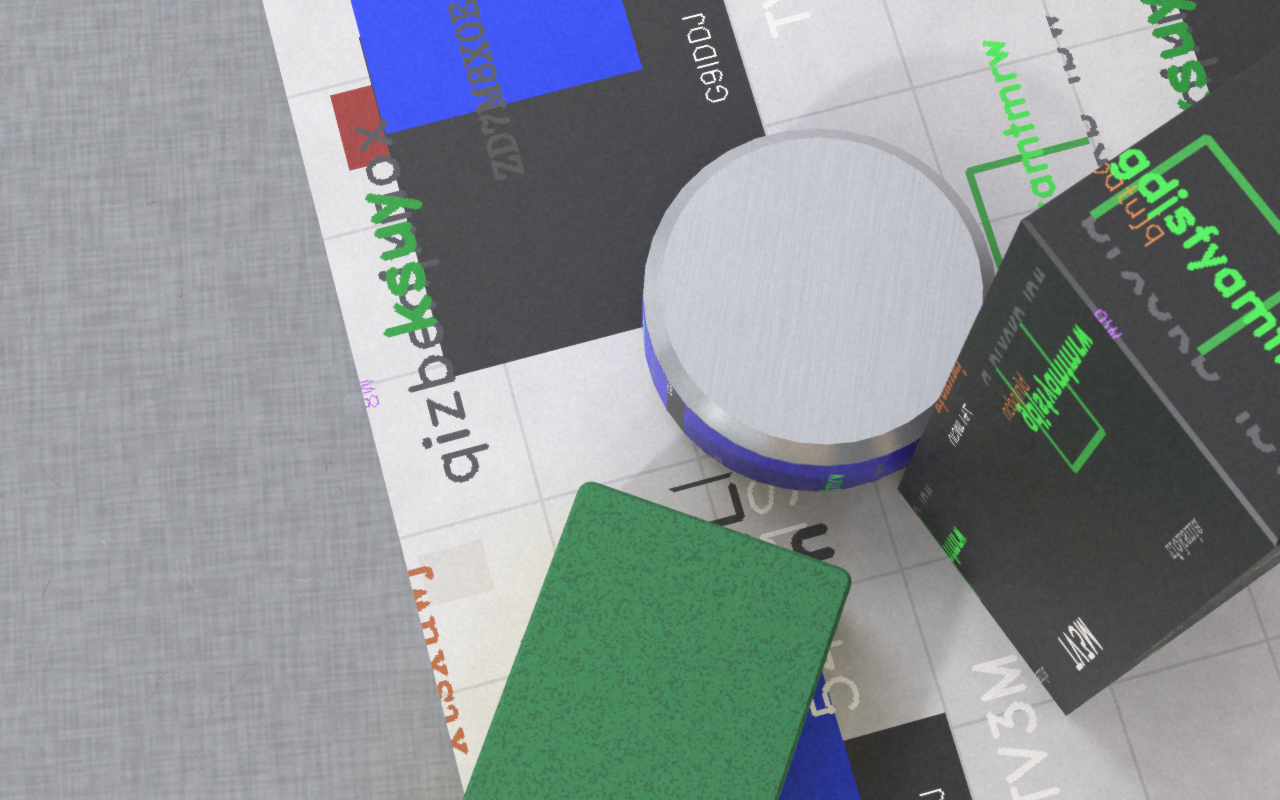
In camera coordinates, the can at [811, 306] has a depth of 57 centimeters.
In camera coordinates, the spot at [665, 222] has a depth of 58 centimeters.
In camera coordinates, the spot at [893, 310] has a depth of 57 centimeters.
